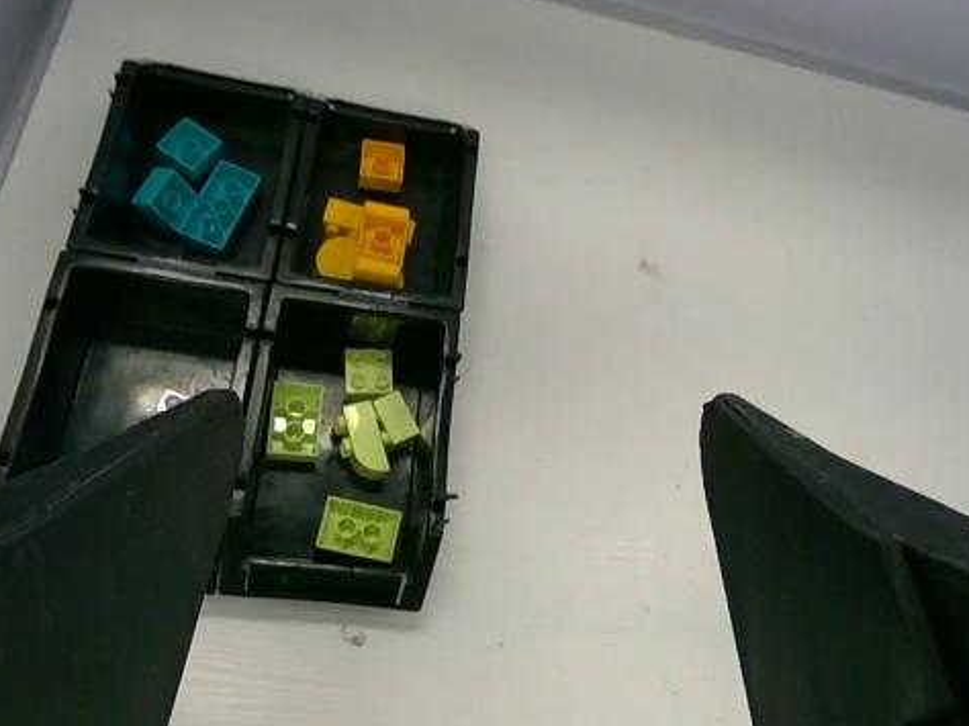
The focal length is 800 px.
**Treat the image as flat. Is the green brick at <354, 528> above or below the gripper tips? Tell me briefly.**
In the image, the green brick at <354, 528> is below the gripper tips.

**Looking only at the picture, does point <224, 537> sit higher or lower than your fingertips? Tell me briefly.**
Point <224, 537> is lower in the picture.

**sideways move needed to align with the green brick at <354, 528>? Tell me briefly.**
Estimate: 8.1 cm to the left.

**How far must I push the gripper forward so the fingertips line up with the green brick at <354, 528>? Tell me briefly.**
Around 13.0 cm forward.

